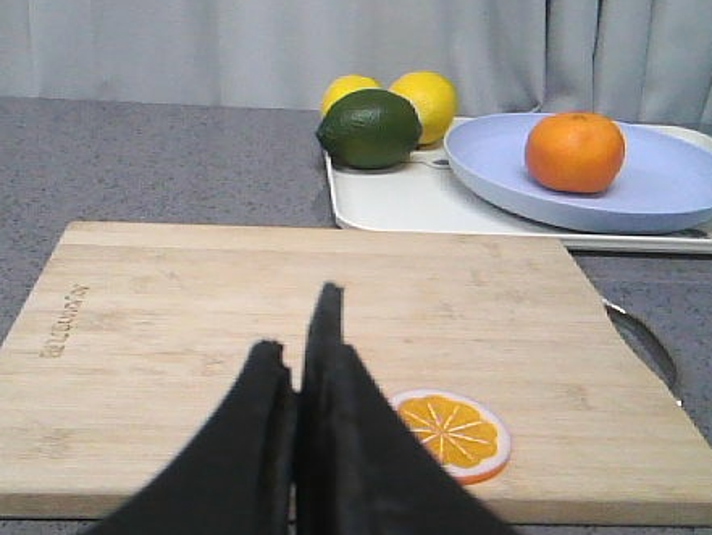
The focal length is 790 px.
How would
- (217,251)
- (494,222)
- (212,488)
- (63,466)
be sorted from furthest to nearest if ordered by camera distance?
(494,222) → (217,251) → (63,466) → (212,488)

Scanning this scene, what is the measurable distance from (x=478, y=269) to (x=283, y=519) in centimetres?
42.0

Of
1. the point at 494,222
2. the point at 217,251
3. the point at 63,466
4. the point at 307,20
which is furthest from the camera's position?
the point at 307,20

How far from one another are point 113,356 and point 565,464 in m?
0.216

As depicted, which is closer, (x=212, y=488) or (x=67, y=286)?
(x=212, y=488)

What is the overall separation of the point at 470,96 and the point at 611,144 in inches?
10.13

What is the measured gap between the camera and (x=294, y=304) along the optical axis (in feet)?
1.466

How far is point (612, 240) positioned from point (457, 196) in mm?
130

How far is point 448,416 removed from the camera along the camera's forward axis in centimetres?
36.6

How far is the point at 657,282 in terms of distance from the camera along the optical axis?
1.791 feet

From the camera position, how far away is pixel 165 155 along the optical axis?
2.231 feet

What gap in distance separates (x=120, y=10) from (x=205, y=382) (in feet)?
1.693

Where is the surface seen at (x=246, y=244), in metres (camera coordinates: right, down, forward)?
(-0.071, -0.015, 0.507)

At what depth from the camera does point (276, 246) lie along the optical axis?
0.508m

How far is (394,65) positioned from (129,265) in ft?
1.457

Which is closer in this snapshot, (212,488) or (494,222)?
(212,488)

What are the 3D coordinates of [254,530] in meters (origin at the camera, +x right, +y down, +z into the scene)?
(-0.009, 0.023, 0.071)

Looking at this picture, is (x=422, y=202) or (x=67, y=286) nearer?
(x=67, y=286)

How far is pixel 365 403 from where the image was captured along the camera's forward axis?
99 millimetres

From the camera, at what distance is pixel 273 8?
0.777 metres

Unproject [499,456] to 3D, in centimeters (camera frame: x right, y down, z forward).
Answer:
(6.0, 8.0, 34.6)

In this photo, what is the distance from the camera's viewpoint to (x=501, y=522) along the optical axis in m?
0.076

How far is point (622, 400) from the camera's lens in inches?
15.65
